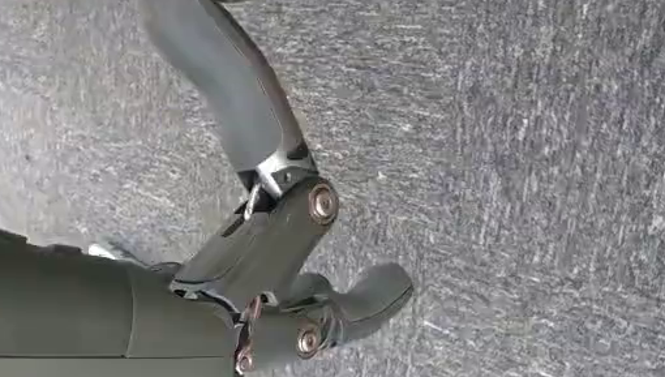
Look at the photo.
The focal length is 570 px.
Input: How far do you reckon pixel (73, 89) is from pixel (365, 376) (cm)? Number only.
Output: 85.8
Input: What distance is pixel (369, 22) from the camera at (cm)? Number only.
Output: 68.5
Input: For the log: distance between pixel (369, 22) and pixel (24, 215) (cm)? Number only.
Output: 122.9
